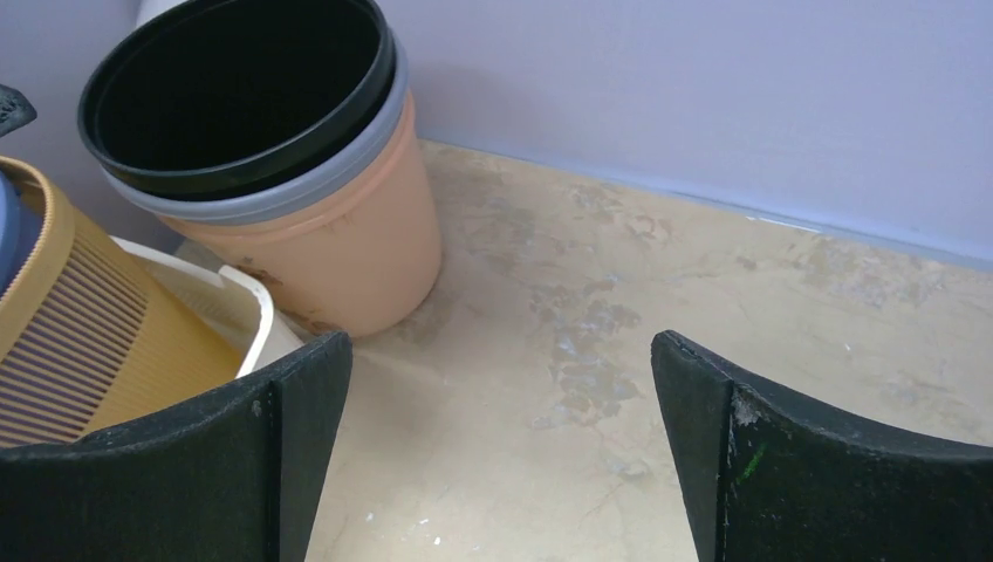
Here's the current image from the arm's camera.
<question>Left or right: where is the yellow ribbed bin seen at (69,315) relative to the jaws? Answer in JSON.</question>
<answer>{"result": "left"}</answer>
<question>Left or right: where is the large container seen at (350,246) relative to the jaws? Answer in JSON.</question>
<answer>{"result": "left"}</answer>
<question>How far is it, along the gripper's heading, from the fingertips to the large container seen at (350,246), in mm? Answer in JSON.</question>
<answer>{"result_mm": 211}</answer>
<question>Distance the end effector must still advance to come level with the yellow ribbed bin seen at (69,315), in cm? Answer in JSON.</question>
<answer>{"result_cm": 10.6}</answer>
